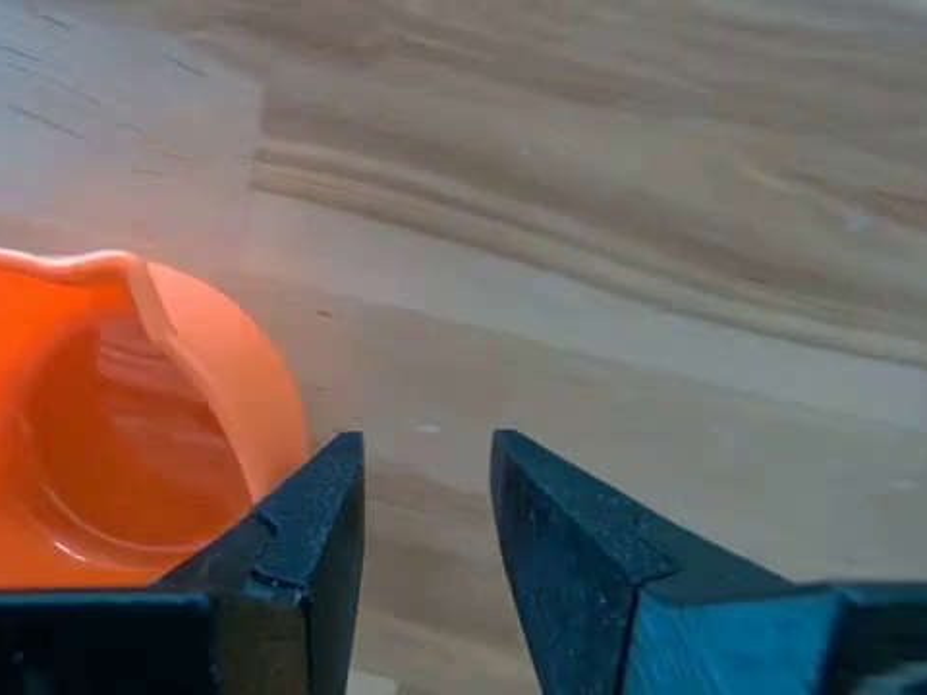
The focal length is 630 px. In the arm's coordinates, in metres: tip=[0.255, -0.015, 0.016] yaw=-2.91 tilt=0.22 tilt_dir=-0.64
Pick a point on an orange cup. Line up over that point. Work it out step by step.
Orange cup: at (26, 423)
Spot straight below the gripper: (443, 407)
Offset right in the image ≈ -0.090 m
Offset up in the image ≈ -0.003 m
Image right, in the arm's axes = (cos(yaw), sin(yaw)) = (cos(-2.91), sin(-2.91)) = (-0.973, -0.230)
Image up, in the arm's axes = (-sin(yaw), cos(yaw)) = (0.230, -0.973)
Move = offset right × image right + offset up × image up = -0.090 × (-0.973, -0.230) + (-0.003) × (0.230, -0.973) = (0.087, 0.024) m
Goal = tip + move = (0.255, -0.015) + (0.087, 0.024) = (0.342, 0.009) m
Distance to move = √(0.087² + 0.024²) = 0.090 m
Already lined up (within 0.02 m)? 0.090 ≥ 0.02, so no
